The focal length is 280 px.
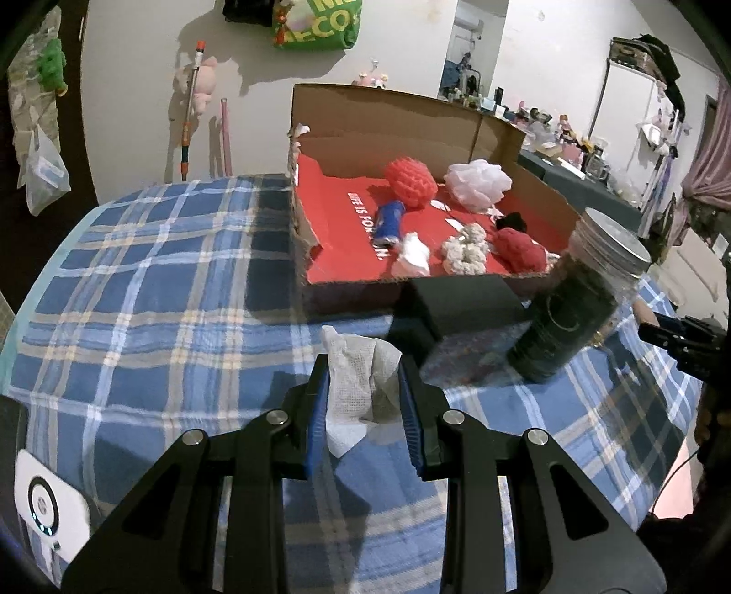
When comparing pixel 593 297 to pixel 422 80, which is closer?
pixel 593 297

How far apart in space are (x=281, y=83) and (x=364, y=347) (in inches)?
48.25

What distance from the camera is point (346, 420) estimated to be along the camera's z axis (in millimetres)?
104

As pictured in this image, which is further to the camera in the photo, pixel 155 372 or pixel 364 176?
pixel 364 176

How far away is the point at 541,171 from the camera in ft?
2.428

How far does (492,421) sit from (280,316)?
16.3 cm

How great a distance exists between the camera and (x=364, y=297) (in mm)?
186

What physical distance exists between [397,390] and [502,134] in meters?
0.457

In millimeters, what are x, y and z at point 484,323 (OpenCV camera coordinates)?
(59, 16, 128)

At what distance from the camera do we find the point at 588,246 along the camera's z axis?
0.123 m

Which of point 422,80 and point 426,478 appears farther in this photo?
point 422,80

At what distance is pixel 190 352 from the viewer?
158 millimetres

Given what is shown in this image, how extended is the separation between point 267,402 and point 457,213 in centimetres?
32.8

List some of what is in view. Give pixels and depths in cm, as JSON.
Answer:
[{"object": "plaid tablecloth", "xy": [151, 293], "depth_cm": 18.6}, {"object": "white crumpled cloth", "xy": [359, 382], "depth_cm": 11.0}]

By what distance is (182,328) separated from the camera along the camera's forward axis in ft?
0.561

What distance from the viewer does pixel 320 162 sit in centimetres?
36.0

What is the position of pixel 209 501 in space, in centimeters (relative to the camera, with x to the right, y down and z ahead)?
(-3.9, 5.3, 4.9)

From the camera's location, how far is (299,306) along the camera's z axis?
20.2cm
